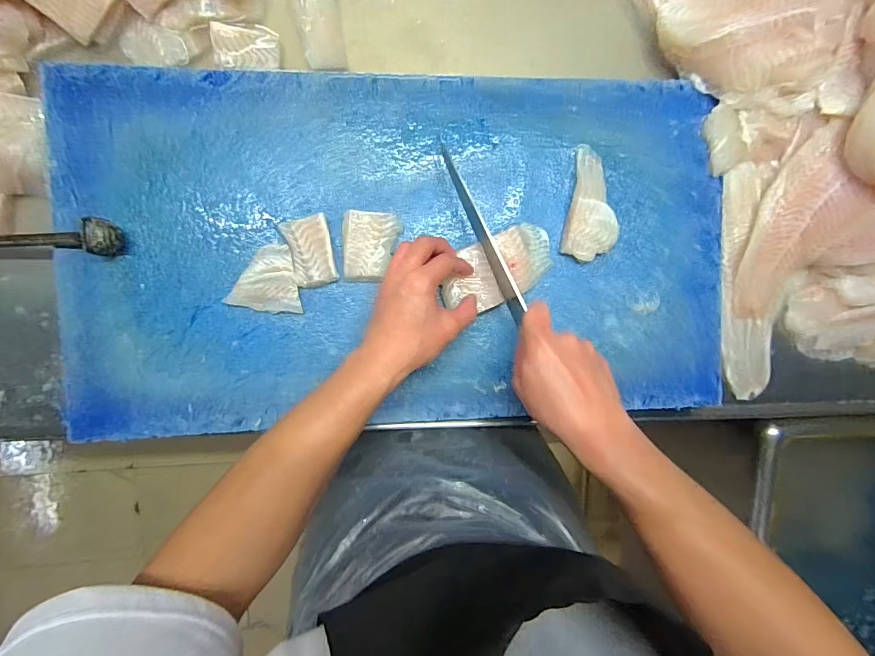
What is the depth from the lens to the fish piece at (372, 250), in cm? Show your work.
Edge pixels: (372, 211), (372, 281)
Actual size across the line of sight ≈ 7.4 cm
Size in the image = 281 - 211 = 70 px
Focal length ≈ 420 px
Distance from the camera = focal length × actual size / size in the image = 420 × 7.4 / 70 = 44.4 cm
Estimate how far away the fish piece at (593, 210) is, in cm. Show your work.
Edge pixels: (596, 152), (579, 262)
Actual size across the line of sight ≈ 12.2 cm
Size in the image = √((596 - 579)² + (262 - 152)²) = 111 px
Distance from the camera = focal length × actual size / size in the image = 420 × 12.2 / 111 = 46.2 cm
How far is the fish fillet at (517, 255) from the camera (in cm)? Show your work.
Edge pixels: (441, 295), (549, 245)
Actual size across the line of sight ≈ 13.0 cm
Size in the image = √((549 - 441)² + (295 - 245)²) = 119 px
Distance from the camera = focal length × actual size / size in the image = 420 × 13.0 / 119 = 45.9 cm
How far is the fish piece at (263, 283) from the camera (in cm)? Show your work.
Edge pixels: (222, 301), (300, 301)
Actual size across the line of sight ≈ 8.1 cm
Size in the image = 300 - 222 = 78 px
Distance from the camera = focal length × actual size / size in the image = 420 × 8.1 / 78 = 43.6 cm
